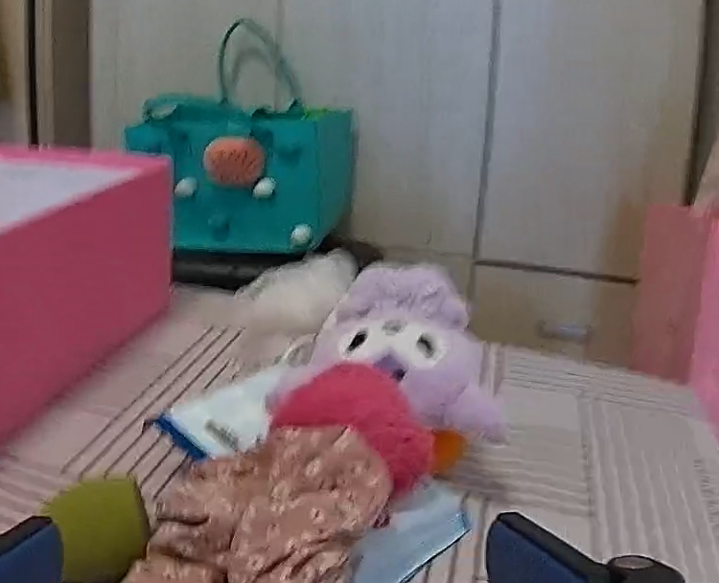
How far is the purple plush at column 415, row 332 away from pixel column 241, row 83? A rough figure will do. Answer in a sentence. The 3D distance between the purple plush at column 415, row 332 and pixel column 241, row 83 comes to 38 inches.
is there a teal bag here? yes
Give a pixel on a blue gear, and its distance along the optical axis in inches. I can't tell, because I don't see any blue gear.
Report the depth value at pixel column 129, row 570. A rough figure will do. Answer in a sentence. The image puts pixel column 129, row 570 at a depth of 10 inches.
